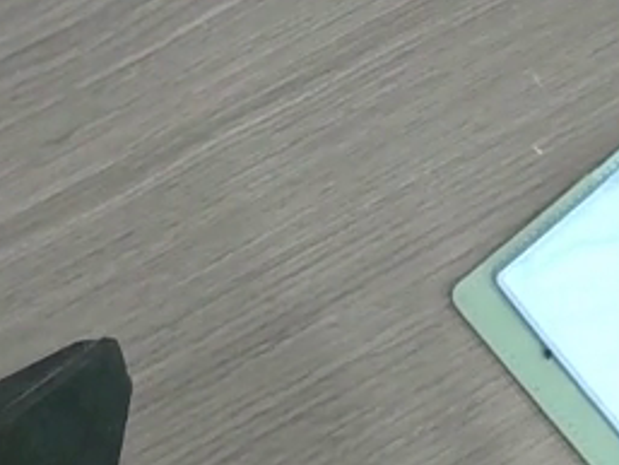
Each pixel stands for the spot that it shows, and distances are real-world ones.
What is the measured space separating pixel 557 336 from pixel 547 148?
0.197 feet

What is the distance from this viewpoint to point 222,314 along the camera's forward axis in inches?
12.63

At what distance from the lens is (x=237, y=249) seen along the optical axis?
0.32 metres

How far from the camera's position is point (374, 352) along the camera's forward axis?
317mm

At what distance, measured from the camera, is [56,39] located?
0.34 meters

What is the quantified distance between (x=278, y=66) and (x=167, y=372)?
10.0 cm

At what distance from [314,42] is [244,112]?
0.103ft

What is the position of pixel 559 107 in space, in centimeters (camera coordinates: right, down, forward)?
(8.0, -4.0, 32.4)

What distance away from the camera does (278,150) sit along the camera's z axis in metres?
0.33

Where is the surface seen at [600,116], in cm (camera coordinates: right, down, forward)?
(9.3, -3.7, 32.3)

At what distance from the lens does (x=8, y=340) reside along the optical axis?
0.32 m

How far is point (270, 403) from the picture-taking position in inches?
12.46

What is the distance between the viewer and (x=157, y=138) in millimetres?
329

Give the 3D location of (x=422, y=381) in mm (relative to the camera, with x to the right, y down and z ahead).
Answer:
(35, 45, 315)

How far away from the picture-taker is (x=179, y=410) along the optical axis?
318mm

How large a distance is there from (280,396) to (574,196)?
0.11 m

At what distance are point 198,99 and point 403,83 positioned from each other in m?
0.06
